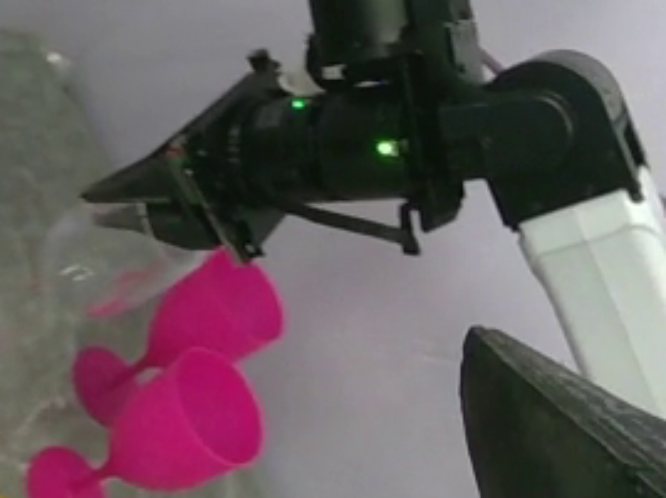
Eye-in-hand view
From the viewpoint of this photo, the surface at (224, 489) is 0.857 m away.
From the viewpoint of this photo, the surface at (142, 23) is 0.979 m away.
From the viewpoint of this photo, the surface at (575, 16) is 0.790 m away.
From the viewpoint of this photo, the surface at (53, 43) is 0.996 m away.
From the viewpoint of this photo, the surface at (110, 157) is 1.006 m away.
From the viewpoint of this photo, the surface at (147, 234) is 0.536 m away.
